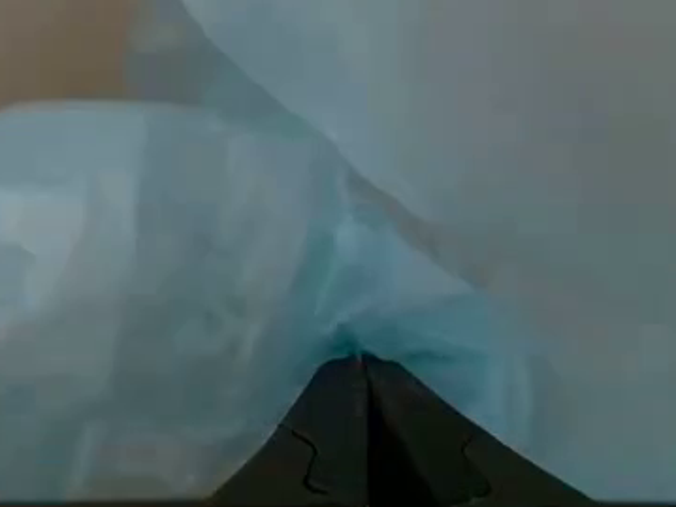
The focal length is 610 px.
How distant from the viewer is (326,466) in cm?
6.4

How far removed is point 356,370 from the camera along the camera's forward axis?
0.10 meters

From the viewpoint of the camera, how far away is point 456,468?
6.5 cm

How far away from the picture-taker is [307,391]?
0.284 ft

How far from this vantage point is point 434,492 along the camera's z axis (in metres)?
0.06

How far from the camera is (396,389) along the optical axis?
0.09m

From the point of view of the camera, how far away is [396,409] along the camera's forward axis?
0.08 meters
